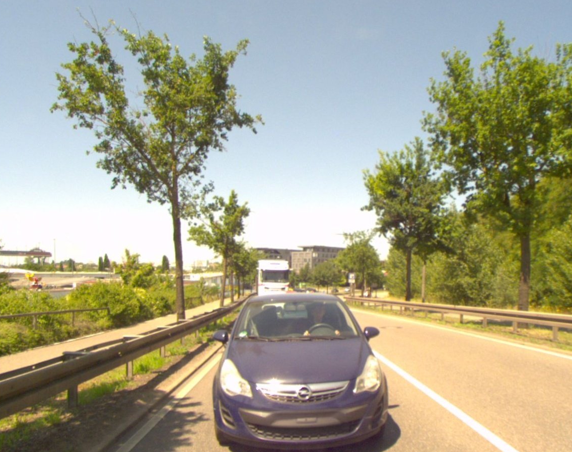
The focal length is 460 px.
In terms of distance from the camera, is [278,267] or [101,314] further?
[278,267]

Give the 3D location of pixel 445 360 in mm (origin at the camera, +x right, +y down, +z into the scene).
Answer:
(3532, 2931, 9591)

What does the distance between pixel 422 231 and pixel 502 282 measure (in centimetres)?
692

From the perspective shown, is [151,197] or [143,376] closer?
[143,376]

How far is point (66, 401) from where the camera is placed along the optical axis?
4513mm

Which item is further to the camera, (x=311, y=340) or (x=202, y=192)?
(x=202, y=192)

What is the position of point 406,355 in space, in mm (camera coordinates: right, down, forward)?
(2914, 3090, 10503)

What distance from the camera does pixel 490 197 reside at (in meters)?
14.0

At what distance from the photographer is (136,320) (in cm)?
1923

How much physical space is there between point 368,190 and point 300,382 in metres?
24.1

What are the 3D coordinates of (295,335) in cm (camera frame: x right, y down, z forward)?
(17, 169, 685)

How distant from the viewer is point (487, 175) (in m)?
15.8

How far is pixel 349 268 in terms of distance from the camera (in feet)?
162

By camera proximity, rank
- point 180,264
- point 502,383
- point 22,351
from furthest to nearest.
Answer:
1. point 180,264
2. point 22,351
3. point 502,383

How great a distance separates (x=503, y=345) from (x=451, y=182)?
6.67 meters

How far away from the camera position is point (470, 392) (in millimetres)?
6651

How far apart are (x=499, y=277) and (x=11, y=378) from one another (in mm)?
31719

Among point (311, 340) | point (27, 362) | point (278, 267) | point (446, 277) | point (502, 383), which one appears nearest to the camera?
point (311, 340)

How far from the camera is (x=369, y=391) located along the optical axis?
411cm

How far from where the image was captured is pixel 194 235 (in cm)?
2613

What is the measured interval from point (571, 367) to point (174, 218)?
435 inches

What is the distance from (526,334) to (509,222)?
3482 mm

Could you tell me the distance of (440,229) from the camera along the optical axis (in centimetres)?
2489
